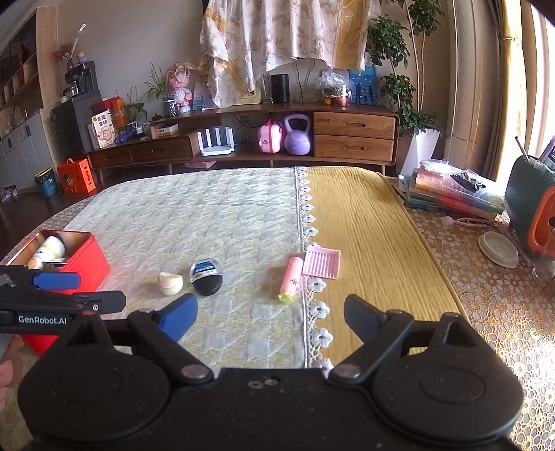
Operator: How far does the camera sit from the tin at pixel x=87, y=264 (cm)?
Robot: 28.0 centimeters
Operator: How far does the camera sit from pixel x=276, y=251 (cm)?
Robot: 33.9 centimeters
Operator: How far does the camera sit from the pink tube at pixel x=293, y=279 (cm)?
Robot: 27.5 centimeters
Operator: How far does the camera sit from pixel x=287, y=251 (cm)?
Robot: 33.8 centimeters
Operator: How far does the camera sit from pixel x=97, y=241 (cm)?
Robot: 39.1 centimeters
Operator: How far does the camera sit from pixel x=67, y=254 (cm)?
Robot: 34.6 centimeters
Operator: Depth estimate for pixel x=236, y=315, please. Report lengths in cm.
Robot: 25.8 centimeters
